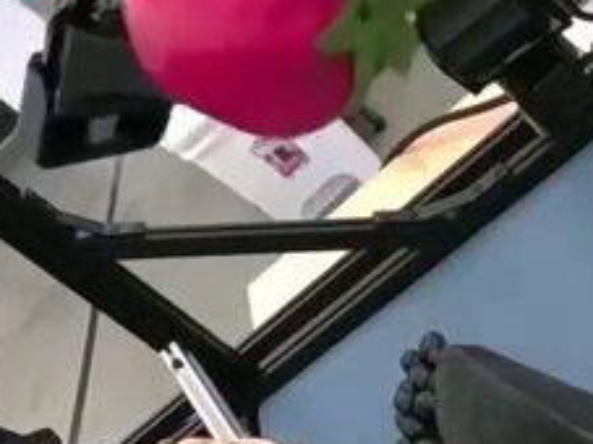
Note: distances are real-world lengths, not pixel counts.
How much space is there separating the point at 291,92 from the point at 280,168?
2379mm

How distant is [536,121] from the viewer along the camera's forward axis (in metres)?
0.696

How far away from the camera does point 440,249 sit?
729 millimetres

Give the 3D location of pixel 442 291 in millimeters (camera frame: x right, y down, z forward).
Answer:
(110, 55, 706)

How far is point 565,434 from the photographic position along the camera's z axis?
0.087m

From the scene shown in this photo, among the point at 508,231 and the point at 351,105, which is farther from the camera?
the point at 508,231

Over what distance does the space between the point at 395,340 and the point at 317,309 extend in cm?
10.6

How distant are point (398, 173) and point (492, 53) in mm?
223

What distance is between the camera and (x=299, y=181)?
2591 millimetres

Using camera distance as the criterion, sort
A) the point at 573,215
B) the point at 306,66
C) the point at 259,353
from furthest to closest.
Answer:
the point at 259,353 > the point at 573,215 > the point at 306,66

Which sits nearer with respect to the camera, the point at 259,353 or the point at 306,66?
the point at 306,66

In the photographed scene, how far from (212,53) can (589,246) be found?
496mm

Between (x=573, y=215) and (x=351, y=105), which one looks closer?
(x=351, y=105)

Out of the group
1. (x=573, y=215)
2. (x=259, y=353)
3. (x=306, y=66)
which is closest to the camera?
(x=306, y=66)

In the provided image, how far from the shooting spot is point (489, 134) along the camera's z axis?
29.52 inches

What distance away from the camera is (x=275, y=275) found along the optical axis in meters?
0.911

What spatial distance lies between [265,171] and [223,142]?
0.158 meters

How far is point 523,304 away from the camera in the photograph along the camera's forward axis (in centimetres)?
63.4

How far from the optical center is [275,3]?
174mm

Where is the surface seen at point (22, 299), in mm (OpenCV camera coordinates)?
(-1491, 420, 4418)

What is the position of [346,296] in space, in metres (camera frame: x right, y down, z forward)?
(0.039, 0.065, 0.764)

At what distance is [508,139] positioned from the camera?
0.734m

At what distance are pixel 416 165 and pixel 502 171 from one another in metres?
0.136
